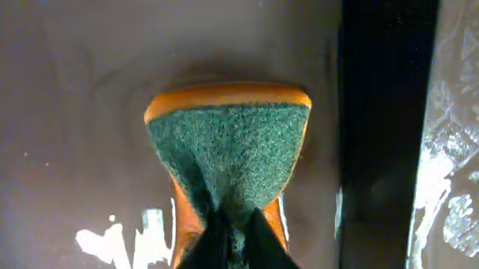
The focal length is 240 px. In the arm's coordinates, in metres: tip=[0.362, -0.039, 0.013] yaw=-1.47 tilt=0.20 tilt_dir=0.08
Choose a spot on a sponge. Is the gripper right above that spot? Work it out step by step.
Sponge: pixel (227, 128)
Spot straight below the gripper: (237, 220)
Gap right in the picture: about -0.004 m
Gap up in the picture: about 0.039 m
Picture right, in the arm's axes = (cos(yaw), sin(yaw)) = (cos(-1.47), sin(-1.47)) = (0.101, -0.995)
Picture up, in the arm's axes = (-sin(yaw), cos(yaw)) = (0.995, 0.101)
Move = gap right * picture right + gap up * picture up = -0.004 * (0.101, -0.995) + 0.039 * (0.995, 0.101) = (0.038, 0.008) m
New position = tip + move = (0.362, -0.039) + (0.038, 0.008) = (0.400, -0.031) m
Distance to move = sqrt(0.038^2 + 0.008^2) = 0.039 m
Lined up (within 0.02 m)? 0.039 >= 0.02, so no
